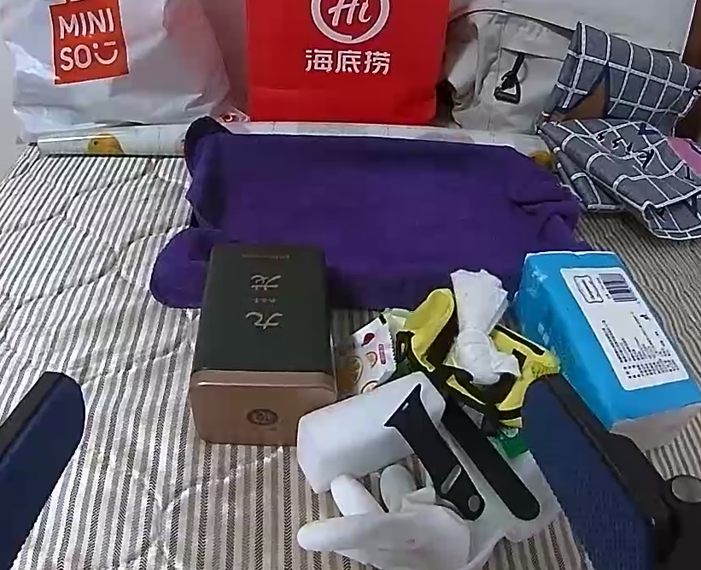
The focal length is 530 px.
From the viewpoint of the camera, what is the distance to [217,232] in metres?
0.420

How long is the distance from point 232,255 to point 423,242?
192 millimetres

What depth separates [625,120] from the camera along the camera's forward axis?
0.591 meters

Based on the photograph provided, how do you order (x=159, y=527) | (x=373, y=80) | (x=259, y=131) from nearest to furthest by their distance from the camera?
(x=159, y=527) → (x=259, y=131) → (x=373, y=80)

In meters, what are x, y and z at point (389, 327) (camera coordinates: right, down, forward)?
(0.028, 0.030, 0.368)

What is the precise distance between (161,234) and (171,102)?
0.562 feet

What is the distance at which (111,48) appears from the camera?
45.3 centimetres

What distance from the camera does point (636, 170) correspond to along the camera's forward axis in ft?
1.682

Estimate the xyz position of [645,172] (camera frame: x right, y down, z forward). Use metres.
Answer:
(0.348, -0.121, 0.533)

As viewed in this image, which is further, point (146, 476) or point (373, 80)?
point (373, 80)

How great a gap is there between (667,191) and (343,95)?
39.1 centimetres

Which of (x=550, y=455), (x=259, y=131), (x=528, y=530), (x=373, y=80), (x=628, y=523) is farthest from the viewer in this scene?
(x=373, y=80)

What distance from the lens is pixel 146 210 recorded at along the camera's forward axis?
0.472 m

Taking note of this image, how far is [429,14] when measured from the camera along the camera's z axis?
0.526 metres

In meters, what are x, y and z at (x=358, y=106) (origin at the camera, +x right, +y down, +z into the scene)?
(0.011, -0.209, 0.592)

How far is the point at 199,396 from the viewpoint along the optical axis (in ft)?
0.903

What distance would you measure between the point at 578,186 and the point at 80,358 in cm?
50.7

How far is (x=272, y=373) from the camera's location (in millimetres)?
279

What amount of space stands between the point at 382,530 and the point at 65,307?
0.965 ft

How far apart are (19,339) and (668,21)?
96.0cm

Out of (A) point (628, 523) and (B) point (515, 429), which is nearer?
(A) point (628, 523)

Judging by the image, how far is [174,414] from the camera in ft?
1.052

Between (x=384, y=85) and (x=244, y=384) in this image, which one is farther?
(x=384, y=85)
